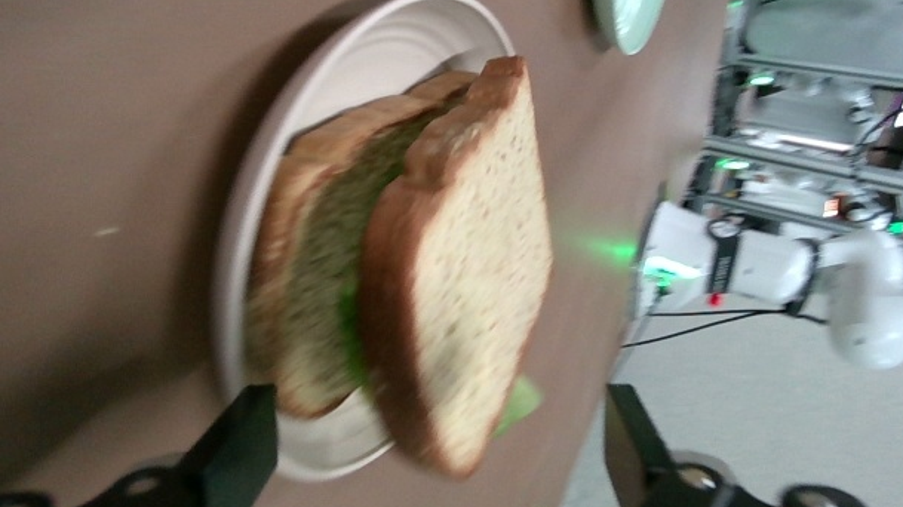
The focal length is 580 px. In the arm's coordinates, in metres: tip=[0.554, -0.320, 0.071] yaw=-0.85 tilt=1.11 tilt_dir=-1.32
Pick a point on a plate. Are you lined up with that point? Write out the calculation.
Plate: pixel (423, 33)
Spot straight below the gripper: (435, 393)
Error right in the picture ≈ 0.108 m (as if seen from straight overhead; perspective puts the point's pixel left of the landing spot)
Error up in the picture ≈ 0.070 m
Picture right, in the arm's axes = (cos(yaw), sin(yaw)) = (cos(-0.85), sin(-0.85)) = (0.660, -0.751)
Picture up, in the arm's axes = (-sin(yaw), cos(yaw)) = (0.751, 0.660)
Move = error right × picture right + error up × picture up = 0.108 × (0.660, -0.751) + 0.070 × (0.751, 0.660) = (0.124, -0.035) m
New position = tip + move = (0.554, -0.320) + (0.124, -0.035) = (0.678, -0.355) m
Length of the move = √(0.124² + (-0.035)²) = 0.129 m
Lined up (within 0.02 m)? 0.129 ≥ 0.02, so no
